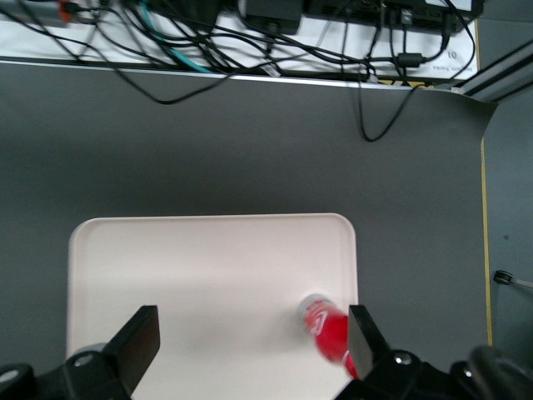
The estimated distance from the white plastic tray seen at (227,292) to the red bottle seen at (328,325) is 0.147 m.
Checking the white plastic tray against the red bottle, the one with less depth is the red bottle.
